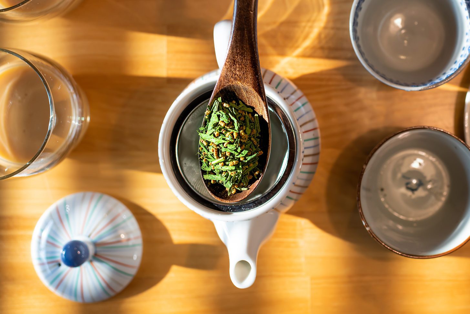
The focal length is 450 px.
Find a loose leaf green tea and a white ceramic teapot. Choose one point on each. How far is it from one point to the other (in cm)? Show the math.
Loose leaf green tea: pixel (229, 145), depth ≈ 25.3 cm
White ceramic teapot: pixel (277, 175), depth ≈ 26.9 cm
Offset in the image plane ≈ 3.3 cm
Depth offset = 26.9 − 25.3 = 1.6 cm
Straight-line distance = √(offset in the image plane² + depth offset²) = √(3.3² + 1.6²) = 3.7 cm
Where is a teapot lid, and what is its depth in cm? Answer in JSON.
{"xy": [86, 247], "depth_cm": 30.1}
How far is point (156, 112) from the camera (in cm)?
32.4
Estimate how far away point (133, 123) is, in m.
0.325
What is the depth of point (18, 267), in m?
0.329
